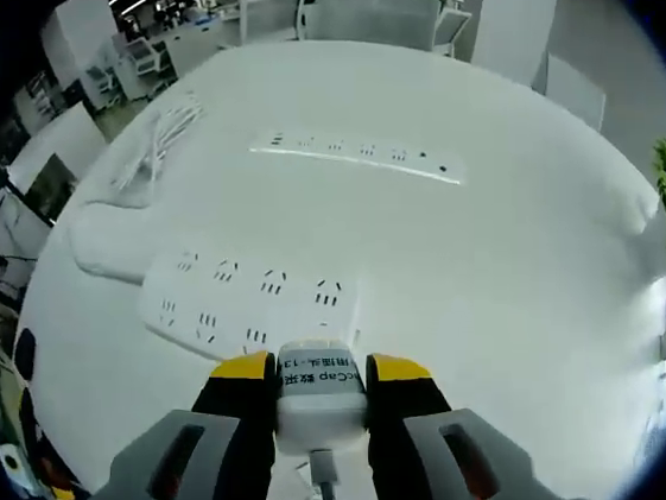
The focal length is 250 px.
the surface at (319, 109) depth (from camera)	369 mm
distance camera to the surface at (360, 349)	206 mm
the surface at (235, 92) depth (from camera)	422 mm
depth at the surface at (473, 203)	281 mm
